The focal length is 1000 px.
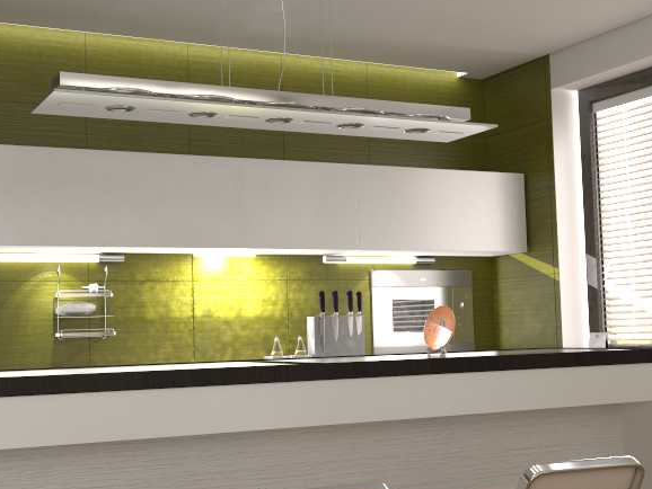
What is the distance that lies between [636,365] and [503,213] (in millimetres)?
1768

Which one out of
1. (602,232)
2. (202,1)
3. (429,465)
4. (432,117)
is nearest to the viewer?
(429,465)

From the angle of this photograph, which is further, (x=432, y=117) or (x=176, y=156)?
(x=176, y=156)

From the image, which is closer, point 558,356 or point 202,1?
point 558,356

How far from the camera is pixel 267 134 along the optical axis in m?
5.18

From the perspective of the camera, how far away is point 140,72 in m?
4.88

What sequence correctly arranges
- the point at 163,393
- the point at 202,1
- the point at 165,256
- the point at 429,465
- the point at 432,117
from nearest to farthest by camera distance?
the point at 163,393
the point at 429,465
the point at 432,117
the point at 202,1
the point at 165,256

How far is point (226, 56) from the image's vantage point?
5109 mm

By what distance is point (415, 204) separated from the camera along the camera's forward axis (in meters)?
5.18

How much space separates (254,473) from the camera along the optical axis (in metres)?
3.24

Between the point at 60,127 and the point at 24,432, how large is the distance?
2.26 metres

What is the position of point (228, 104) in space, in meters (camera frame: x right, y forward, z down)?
(-0.32, 3.29, -0.46)

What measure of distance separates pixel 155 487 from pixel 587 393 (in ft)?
5.28

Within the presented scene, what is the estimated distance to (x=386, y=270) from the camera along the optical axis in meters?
5.43

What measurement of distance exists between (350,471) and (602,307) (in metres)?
2.35

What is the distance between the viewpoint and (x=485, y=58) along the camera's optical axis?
5.41 meters

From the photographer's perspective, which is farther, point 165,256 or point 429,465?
point 165,256

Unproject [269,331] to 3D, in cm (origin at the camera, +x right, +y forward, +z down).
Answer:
(-29, 509, 45)

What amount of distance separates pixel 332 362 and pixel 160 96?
1.06 metres

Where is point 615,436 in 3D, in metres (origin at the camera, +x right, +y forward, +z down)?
(1.14, 3.99, 0.76)

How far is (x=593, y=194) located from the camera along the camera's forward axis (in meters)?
5.32

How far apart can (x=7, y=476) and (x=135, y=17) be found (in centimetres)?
235

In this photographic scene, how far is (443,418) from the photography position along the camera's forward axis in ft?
11.9
